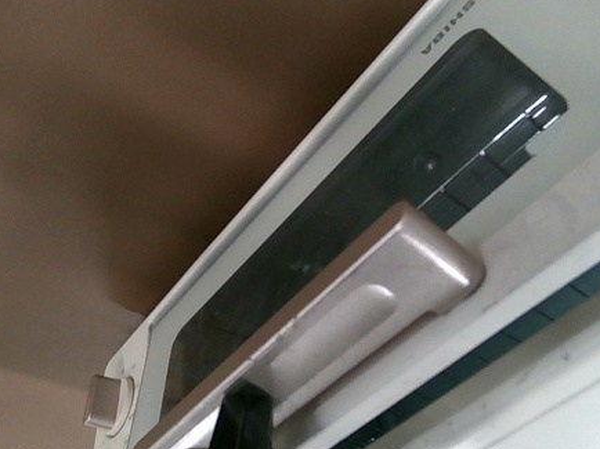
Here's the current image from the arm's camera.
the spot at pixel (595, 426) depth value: 0.148 meters
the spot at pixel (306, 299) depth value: 0.142 meters
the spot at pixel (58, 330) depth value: 0.387 meters
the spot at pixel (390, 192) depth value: 0.225 meters
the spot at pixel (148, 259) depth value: 0.356 meters
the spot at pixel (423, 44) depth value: 0.243 meters
